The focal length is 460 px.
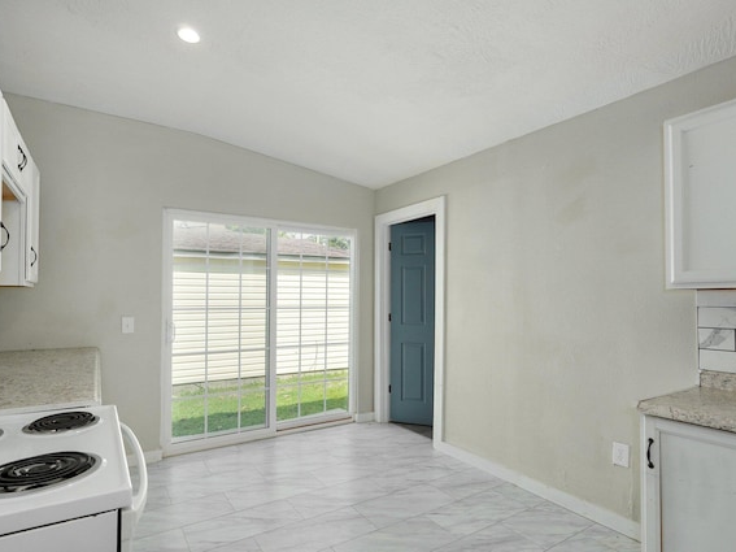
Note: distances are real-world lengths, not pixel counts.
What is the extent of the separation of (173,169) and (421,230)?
2311mm

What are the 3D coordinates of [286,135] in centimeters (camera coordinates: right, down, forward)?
(-64, -110, 364)

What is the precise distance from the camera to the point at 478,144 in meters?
3.39

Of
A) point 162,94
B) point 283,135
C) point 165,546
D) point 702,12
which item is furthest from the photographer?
point 283,135

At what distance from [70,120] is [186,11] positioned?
1.71 metres

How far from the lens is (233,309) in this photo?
397cm

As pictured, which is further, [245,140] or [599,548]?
[245,140]

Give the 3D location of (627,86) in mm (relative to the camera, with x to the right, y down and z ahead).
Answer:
(1366, -997, 2443)

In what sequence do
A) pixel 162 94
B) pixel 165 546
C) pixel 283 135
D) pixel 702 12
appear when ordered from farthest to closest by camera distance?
pixel 283 135 > pixel 162 94 > pixel 165 546 > pixel 702 12

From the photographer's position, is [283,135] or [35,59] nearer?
[35,59]

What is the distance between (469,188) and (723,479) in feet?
8.04

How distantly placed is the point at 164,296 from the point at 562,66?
3134 millimetres

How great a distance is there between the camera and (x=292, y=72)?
2.68 meters

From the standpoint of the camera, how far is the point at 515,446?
3.16 metres

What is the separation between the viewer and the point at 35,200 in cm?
282

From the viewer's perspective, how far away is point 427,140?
136 inches

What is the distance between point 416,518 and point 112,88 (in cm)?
329

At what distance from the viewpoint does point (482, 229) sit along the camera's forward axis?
11.4ft

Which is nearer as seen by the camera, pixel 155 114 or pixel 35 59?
pixel 35 59

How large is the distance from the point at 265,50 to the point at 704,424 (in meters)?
2.59

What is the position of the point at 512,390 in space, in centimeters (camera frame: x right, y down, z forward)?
(99, 79, 320)

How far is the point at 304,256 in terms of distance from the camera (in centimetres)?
441

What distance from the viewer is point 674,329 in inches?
91.0
